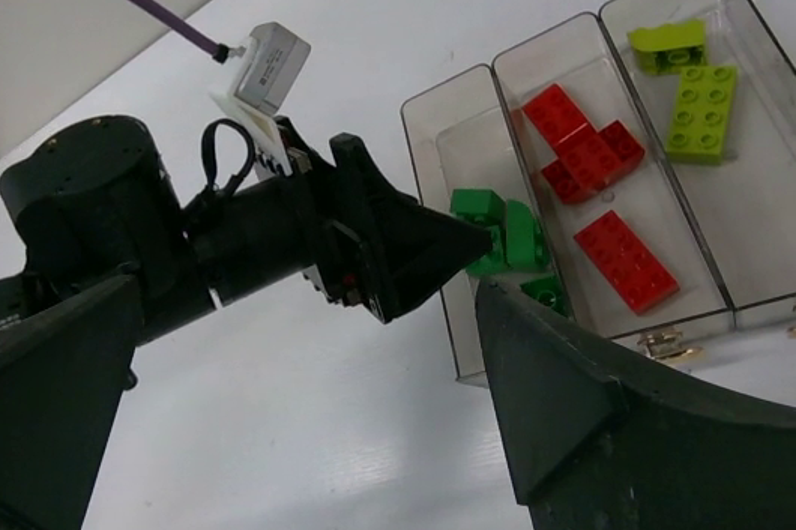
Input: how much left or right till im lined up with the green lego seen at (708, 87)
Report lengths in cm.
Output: 25.5 centimetres right
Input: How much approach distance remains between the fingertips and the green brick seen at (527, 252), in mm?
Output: approx. 164 millimetres
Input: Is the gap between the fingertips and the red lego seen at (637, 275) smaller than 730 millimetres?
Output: yep
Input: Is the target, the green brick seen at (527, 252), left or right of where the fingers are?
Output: right
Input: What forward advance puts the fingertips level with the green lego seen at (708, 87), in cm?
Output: approx. 23.3 centimetres
